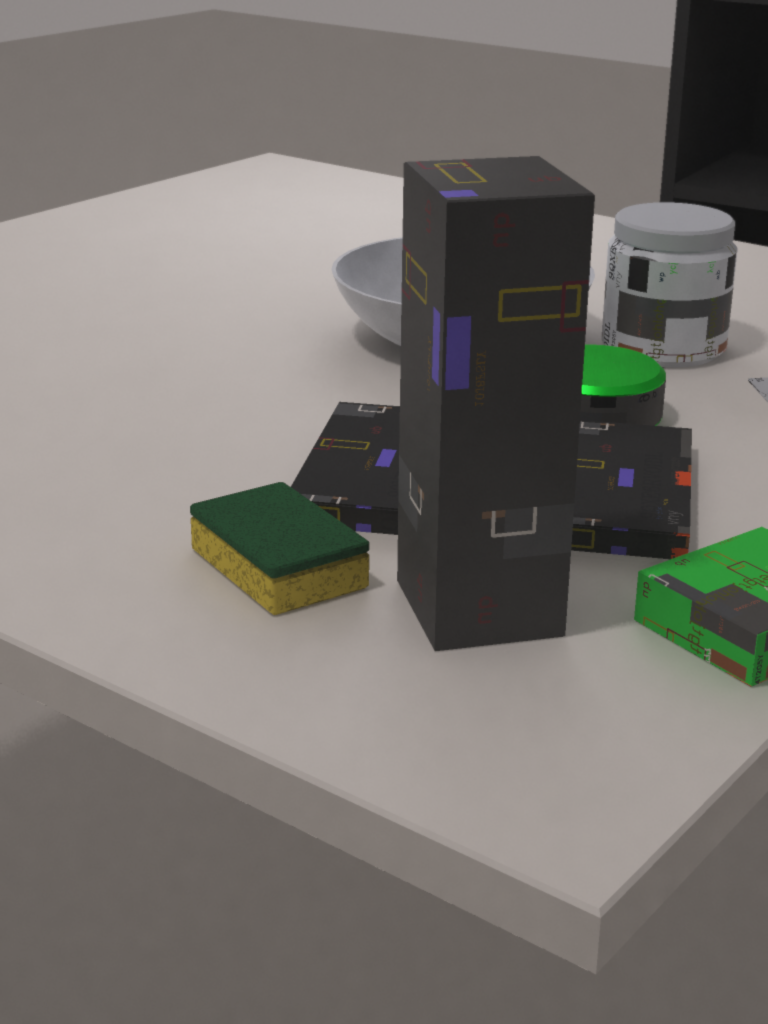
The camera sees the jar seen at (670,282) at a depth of 1064 millimeters.
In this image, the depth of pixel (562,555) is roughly 736 millimeters.
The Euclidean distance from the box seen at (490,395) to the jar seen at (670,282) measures 412 millimeters.
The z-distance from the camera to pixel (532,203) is 660 millimeters.
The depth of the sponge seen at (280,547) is 780 millimeters.
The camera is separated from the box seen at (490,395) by 693 millimeters.
